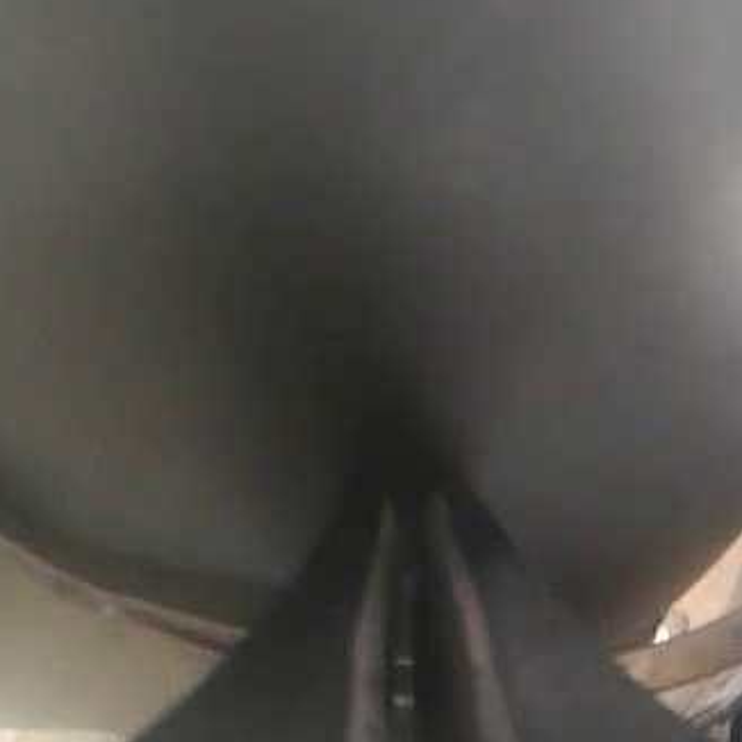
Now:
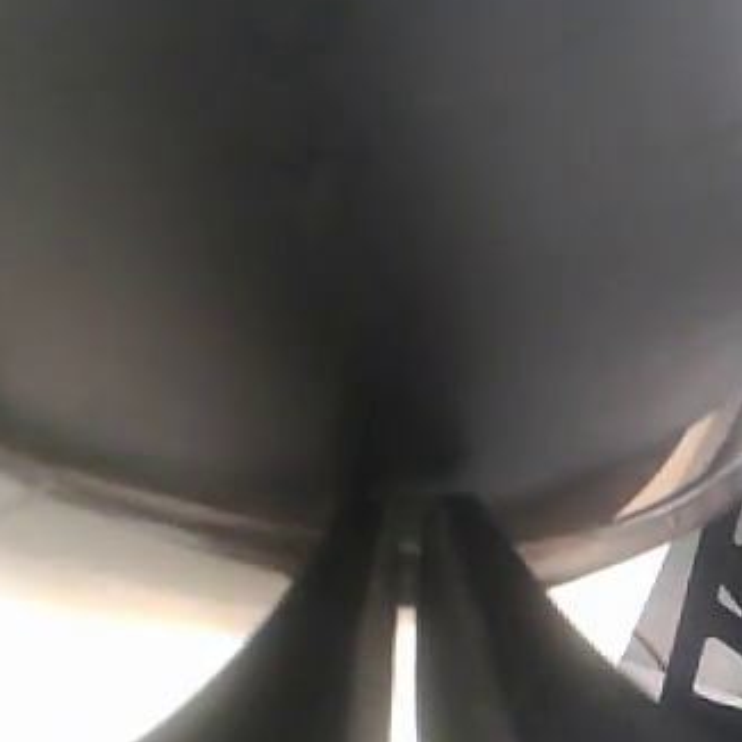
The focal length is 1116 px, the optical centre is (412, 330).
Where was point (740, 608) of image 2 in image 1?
out of view
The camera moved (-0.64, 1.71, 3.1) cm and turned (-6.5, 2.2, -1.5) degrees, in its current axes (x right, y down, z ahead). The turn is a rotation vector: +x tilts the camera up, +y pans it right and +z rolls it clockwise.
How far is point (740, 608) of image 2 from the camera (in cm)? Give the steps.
In image 1: out of view, so can't triangulate
Estimated depth ≈ 58.6 cm
